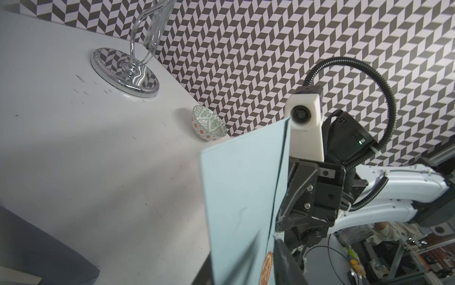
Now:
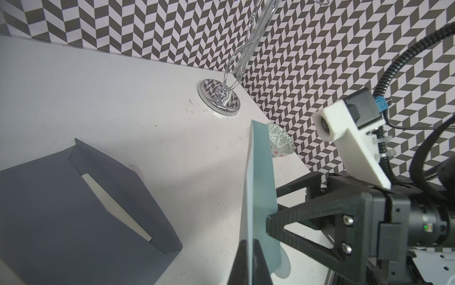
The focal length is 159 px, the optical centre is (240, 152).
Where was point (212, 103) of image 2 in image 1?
[118, 82]
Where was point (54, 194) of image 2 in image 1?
out of view
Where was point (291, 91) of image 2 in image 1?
[217, 71]
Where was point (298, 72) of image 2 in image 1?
[221, 50]
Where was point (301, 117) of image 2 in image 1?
[230, 99]
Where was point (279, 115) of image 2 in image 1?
[208, 96]
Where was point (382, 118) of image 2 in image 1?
moved
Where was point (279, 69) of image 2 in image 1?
[201, 45]
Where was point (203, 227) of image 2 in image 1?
[128, 237]
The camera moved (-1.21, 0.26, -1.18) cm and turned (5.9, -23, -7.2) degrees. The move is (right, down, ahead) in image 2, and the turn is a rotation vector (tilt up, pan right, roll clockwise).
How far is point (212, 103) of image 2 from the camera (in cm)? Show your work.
In image 1: (118, 82)
Lens distortion: small
Without the rotation = (118, 82) rotated by (-5.9, 23, 7.2) degrees = (208, 103)
Shift in x = 208 − 212 = -4 px, too small to triangulate
Estimated depth ≈ 48.4 cm
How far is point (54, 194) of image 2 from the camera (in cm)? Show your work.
In image 1: out of view, so can't triangulate
Estimated depth ≈ 20.9 cm
